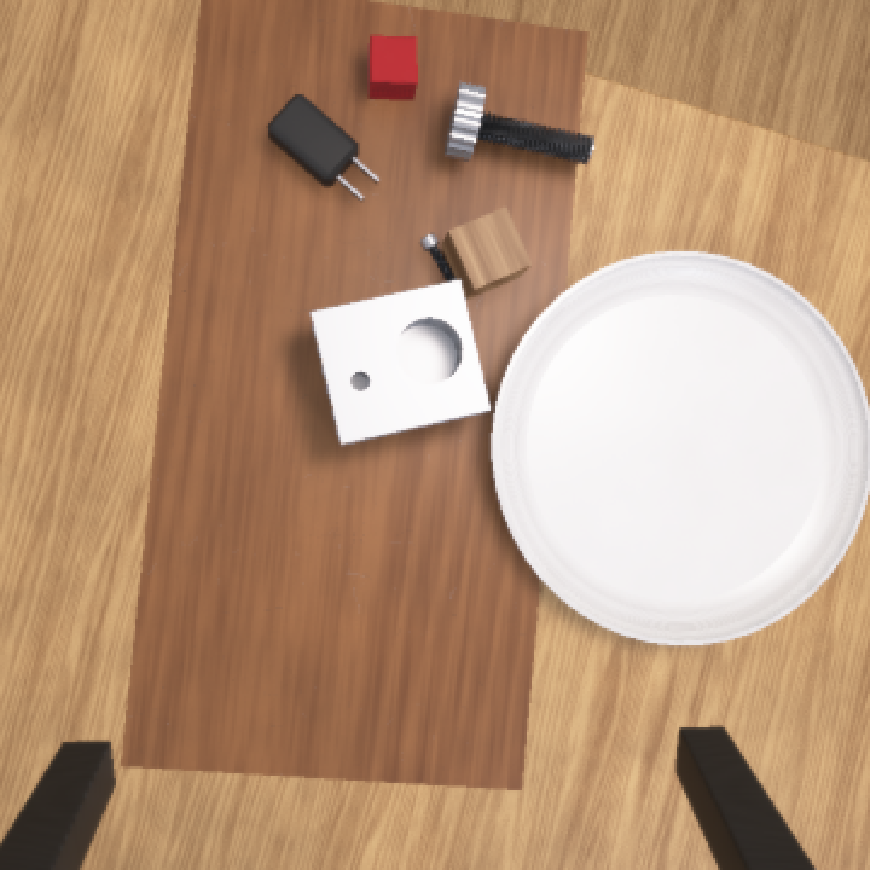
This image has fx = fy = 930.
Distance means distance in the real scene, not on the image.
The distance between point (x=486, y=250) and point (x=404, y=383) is 3.3 in.
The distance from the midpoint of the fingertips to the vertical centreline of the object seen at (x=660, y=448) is 7.4 in.
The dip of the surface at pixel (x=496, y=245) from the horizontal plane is 0°.
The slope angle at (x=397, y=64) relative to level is 0°.
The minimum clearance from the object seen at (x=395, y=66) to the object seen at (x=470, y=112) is 0.8 in.
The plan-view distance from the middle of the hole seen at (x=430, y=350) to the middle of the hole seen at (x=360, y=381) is 1.5 in.
